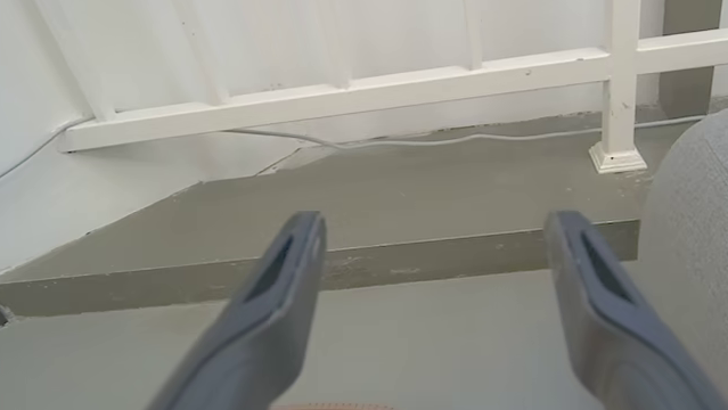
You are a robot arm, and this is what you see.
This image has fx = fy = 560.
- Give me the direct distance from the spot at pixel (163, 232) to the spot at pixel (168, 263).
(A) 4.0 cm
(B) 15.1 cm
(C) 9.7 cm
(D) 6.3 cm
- C
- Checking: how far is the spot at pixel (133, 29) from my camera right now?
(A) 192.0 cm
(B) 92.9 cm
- B
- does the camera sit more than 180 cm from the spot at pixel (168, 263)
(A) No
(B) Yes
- A
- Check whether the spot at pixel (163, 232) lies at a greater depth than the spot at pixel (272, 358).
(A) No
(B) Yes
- B
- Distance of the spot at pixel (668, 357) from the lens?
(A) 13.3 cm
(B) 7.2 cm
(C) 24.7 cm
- B
